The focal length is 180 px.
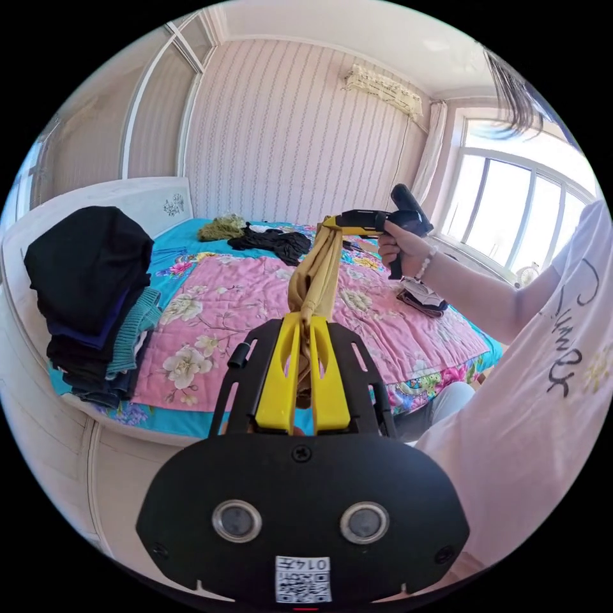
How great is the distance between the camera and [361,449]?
0.153 feet

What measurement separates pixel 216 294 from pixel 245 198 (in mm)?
1770

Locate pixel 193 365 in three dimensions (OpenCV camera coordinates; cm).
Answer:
(-32.0, 14.5, 42.8)

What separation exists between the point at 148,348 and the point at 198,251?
0.873 metres

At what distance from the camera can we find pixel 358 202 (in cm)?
212.7

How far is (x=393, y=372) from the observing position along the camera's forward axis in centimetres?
55.8

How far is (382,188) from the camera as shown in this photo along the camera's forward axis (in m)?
2.029

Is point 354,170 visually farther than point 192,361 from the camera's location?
Yes

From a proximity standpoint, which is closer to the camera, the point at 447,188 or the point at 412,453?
the point at 412,453

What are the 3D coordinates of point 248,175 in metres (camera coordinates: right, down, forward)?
(-0.714, -1.609, 1.670)

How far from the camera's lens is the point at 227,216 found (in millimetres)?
1413

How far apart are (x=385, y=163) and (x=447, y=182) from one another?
901 mm

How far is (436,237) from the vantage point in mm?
1936

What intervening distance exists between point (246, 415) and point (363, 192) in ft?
8.838

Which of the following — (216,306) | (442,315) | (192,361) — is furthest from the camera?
(442,315)

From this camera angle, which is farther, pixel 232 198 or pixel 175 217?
pixel 232 198

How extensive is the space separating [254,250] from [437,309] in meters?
1.205

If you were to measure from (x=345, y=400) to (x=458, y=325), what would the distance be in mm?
1258

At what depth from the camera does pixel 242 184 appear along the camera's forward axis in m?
1.723

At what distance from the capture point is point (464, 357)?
0.676m

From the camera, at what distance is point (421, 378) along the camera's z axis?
0.573 metres

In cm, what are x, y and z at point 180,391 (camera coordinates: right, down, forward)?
(-33.3, 20.3, 36.9)

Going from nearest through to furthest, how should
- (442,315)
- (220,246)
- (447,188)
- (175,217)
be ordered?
(442,315) < (220,246) < (175,217) < (447,188)
